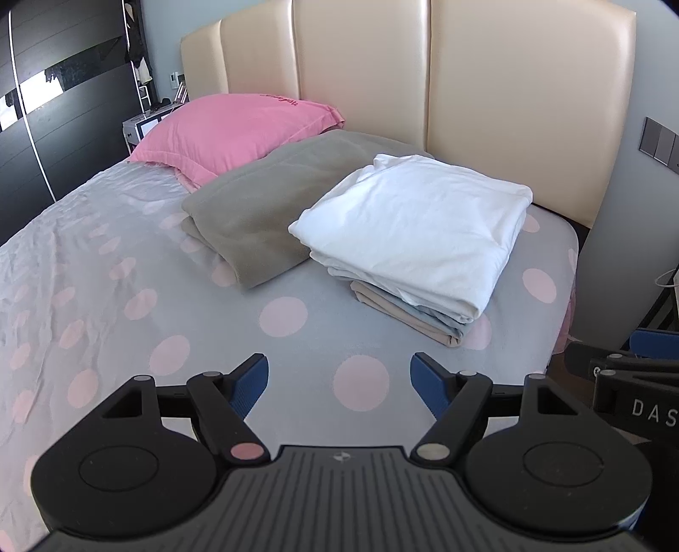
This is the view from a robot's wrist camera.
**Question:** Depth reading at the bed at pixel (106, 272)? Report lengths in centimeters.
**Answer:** 52.6 cm

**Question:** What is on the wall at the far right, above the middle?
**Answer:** It is a dark grey panel of wall switches.

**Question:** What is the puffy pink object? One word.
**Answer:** Pillow

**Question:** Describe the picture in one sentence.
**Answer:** A black two-fingered gripper with blue pads is in front of a bed with a grey polka-dot sheet, a pink pillow, a grey pillow, a stack of folded cloth items topped by a white one, and a cream padded headboard.

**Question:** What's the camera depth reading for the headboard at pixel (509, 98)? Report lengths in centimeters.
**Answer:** 54.0 cm

